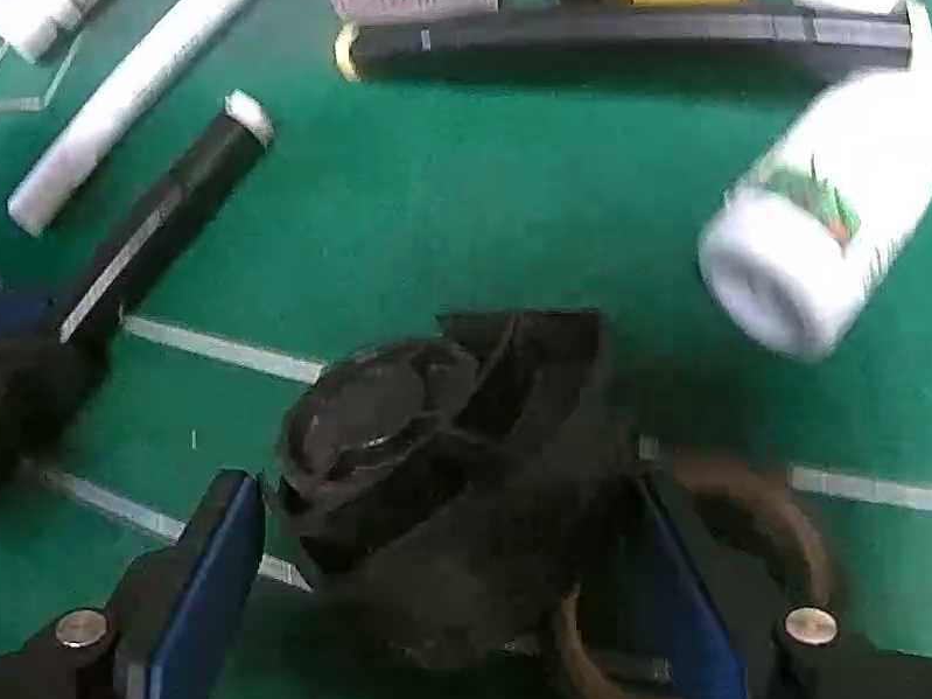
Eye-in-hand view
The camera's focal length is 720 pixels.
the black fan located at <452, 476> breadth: 54 mm.
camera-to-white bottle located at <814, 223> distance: 114 mm.
